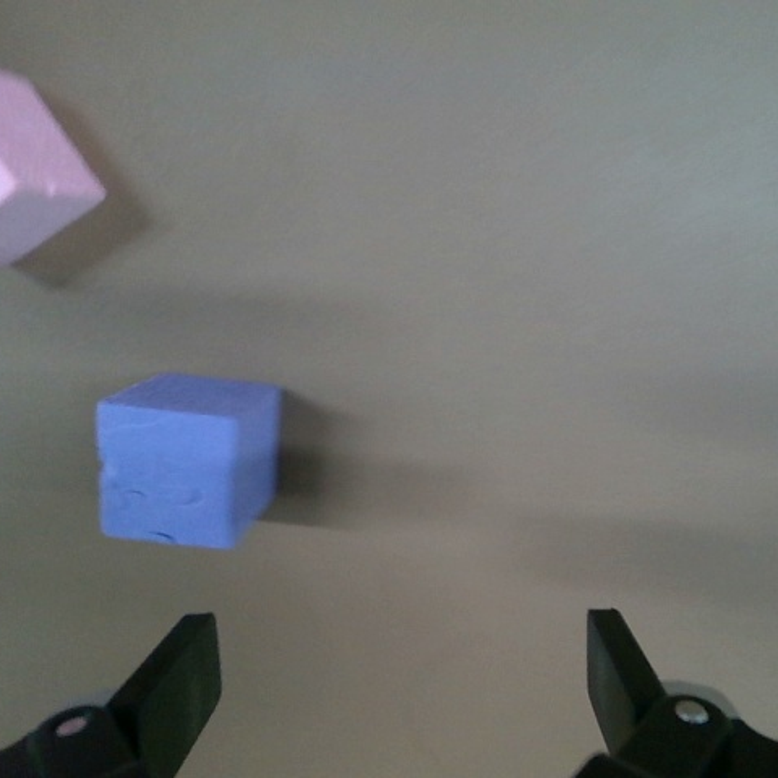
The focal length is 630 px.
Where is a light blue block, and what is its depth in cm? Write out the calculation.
Position in the image: (185, 441)
Edge pixels: (99, 454), (276, 466)
Span in the image = √((276 - 99)² + (466 - 454)²) = 177 px
Real span ≈ 7.6 cm
Distance from the camera = focal length × real span / span in the image = 630 × 7.6 / 177 = 27.1 cm
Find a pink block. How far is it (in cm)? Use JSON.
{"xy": [8, 182], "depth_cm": 22.3}
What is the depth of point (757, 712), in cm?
33.0
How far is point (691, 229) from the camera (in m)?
0.282
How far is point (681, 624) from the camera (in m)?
0.326
